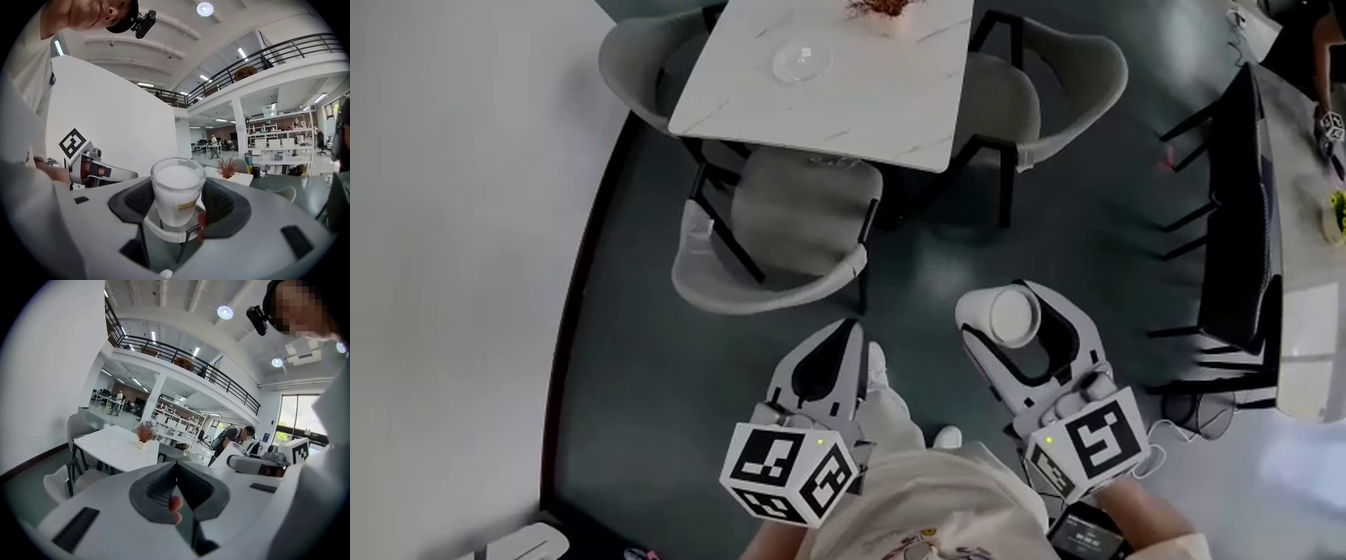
What's the camera's distance to the surface at (138, 376) (cm)?

The surface at (138, 376) sits about 442 cm away.

Roughly how far is the table seen at (112, 449) from the surface at (248, 382) in the actual scene (cm)?

The distance is about 589 cm.

Which is further into the scene, the table seen at (112, 449) or the surface at (203, 357)?

The surface at (203, 357) is more distant.

Which one's nearer, the surface at (205, 391) or the surface at (238, 399)?

The surface at (205, 391), I think.

Which has the larger depth value, the surface at (161, 437) or the surface at (153, 450)?

Probably the surface at (161, 437).

Compute the depth of the surface at (248, 382) in camera coordinates. [cm]

Maybe 347 cm.

In three-dimensional space, how far apart are the surface at (161, 437) and the surface at (138, 376) (cm)?

Straight line: 388 cm.

